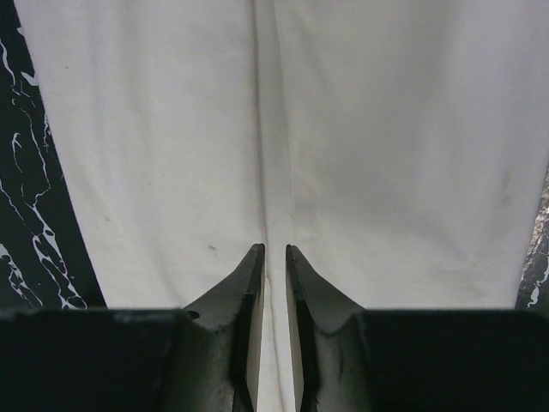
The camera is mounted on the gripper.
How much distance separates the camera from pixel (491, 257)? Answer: roughly 15.9cm
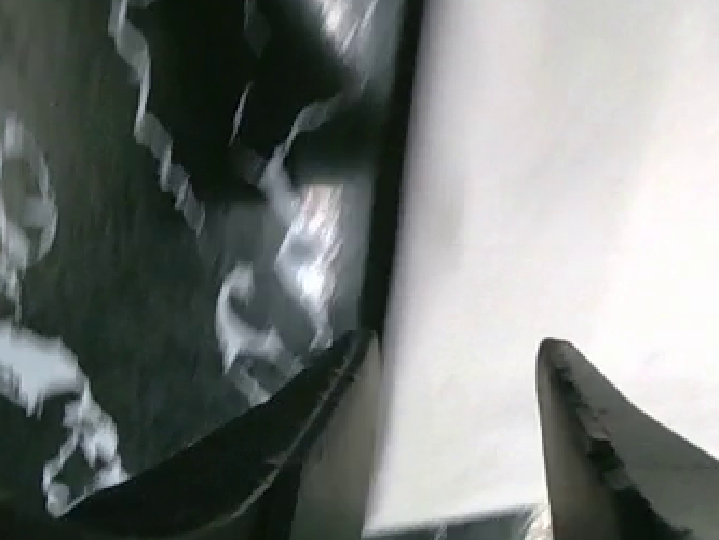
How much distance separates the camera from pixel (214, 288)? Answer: roughly 18.8cm
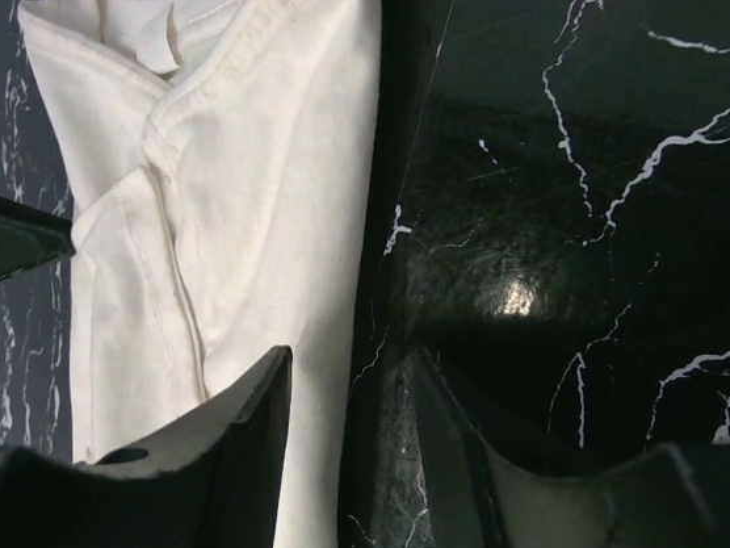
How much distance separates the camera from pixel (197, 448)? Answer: roughly 7.4cm
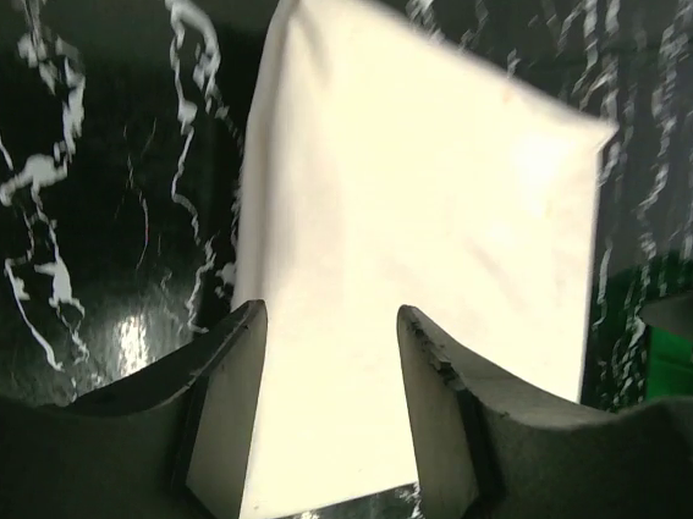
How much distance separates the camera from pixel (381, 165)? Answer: roughly 22.2cm
